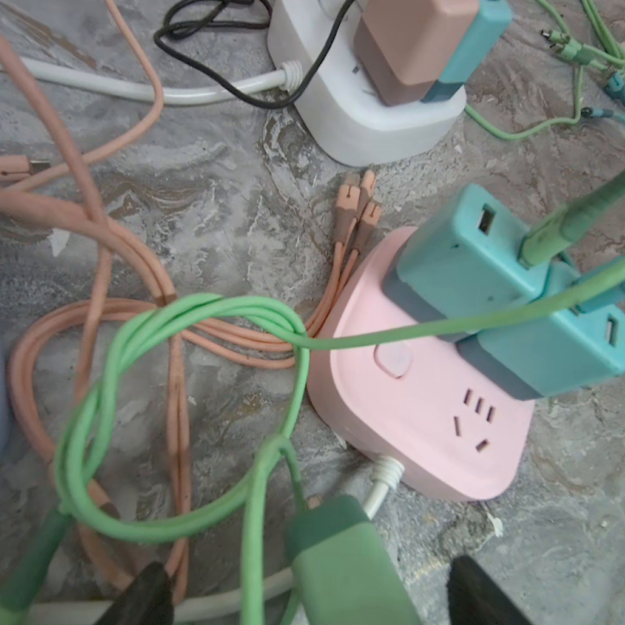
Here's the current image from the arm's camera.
For someone facing the lens head-on, which arm, left or right, would have to reach across their body to touch the pink socket?
=> right
To separate the pink socket from the gripper, is it good advice to move the pink socket toward the camera image's left?
=> no
Taking image rows numbered from the top, is the row of the pink socket minus the row of the green plug negative or positive?
=> negative
If a ripple spread out evenly in all directions from the camera, which object would it pass first, the green plug or the pink socket?
=> the green plug
If the pink socket and the green plug were towed in a line straight toward the camera, would the green plug be in front?
=> yes
